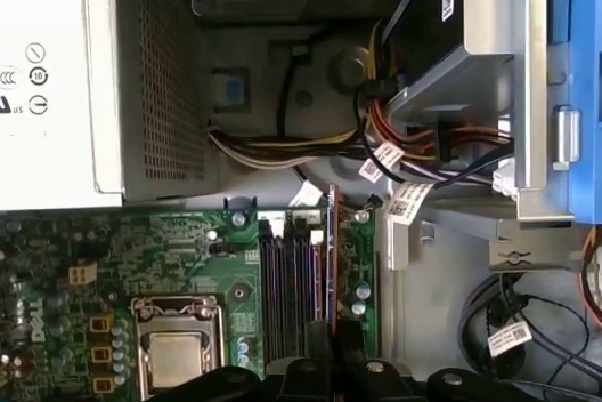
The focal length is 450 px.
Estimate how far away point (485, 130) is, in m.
0.26
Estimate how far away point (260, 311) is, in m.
0.27
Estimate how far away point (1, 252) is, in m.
0.26
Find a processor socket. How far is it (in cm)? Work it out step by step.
Pixel: (179, 328)
Endpoints: (139, 349), (224, 340)
Span in pixels = sqrt((224 - 139)^2 + (349 - 340)^2) = 85 px
True span: about 5.0 cm
Depth = focal length * true span / span in pixels = 450 * 5.0 / 85 = 26.5 cm
